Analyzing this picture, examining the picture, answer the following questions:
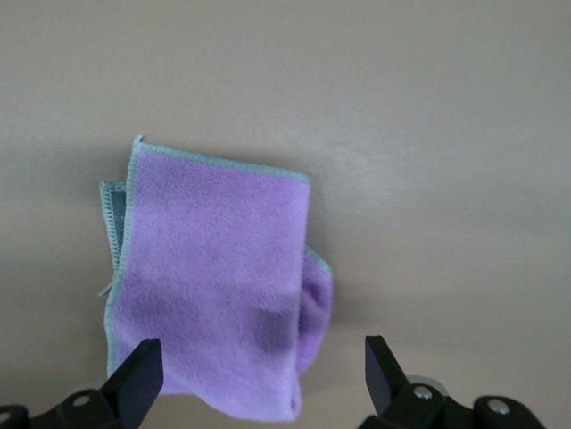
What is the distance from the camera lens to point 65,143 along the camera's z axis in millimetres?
196

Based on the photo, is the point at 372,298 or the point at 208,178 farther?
the point at 372,298

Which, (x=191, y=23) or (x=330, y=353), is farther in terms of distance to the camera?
(x=330, y=353)

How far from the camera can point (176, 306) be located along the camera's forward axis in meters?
0.200

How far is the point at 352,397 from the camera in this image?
220 millimetres

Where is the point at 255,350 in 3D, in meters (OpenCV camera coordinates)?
(-0.019, 0.078, 0.201)

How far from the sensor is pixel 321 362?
8.54 inches

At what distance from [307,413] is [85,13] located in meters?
0.271

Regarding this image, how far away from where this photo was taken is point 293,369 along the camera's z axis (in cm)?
20.2

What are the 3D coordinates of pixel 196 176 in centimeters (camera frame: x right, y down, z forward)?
(-5.1, -2.2, 19.3)

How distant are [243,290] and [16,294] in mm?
136

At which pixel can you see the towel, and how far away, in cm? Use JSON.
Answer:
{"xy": [214, 273], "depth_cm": 19.9}

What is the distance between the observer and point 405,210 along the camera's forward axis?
0.210m

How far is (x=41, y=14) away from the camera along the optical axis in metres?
0.188

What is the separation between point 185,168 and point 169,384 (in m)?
0.129

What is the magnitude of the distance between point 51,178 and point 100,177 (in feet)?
0.089

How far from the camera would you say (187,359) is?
0.202m
